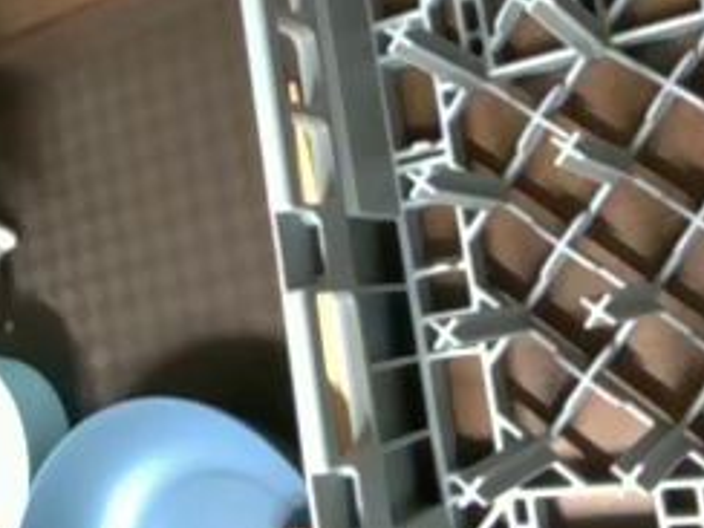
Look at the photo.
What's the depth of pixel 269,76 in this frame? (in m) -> 0.351
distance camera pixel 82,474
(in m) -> 0.474
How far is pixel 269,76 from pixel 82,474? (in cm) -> 23.7
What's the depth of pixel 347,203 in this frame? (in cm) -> 38.2
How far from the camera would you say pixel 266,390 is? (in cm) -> 46.4
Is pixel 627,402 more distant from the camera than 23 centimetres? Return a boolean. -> true
